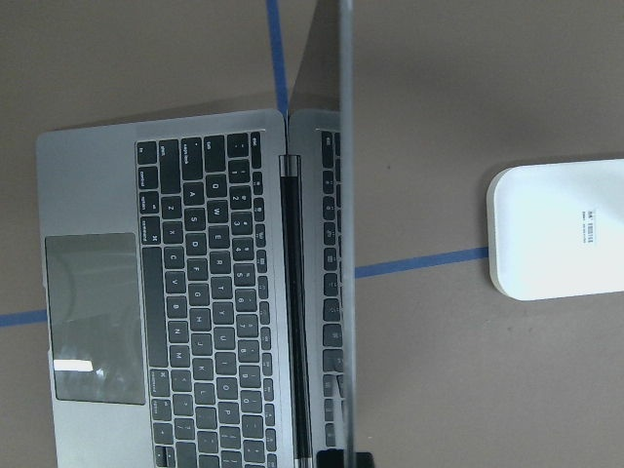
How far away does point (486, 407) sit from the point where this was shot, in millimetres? That's 417 mm.
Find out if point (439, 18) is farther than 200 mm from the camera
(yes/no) yes
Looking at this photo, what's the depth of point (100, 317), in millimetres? Maybe 379 mm.
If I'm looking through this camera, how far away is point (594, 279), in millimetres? It's 410 mm away.
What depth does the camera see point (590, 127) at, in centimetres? It's about 41.6 cm away.
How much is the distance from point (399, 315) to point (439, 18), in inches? About 10.5 in apart.
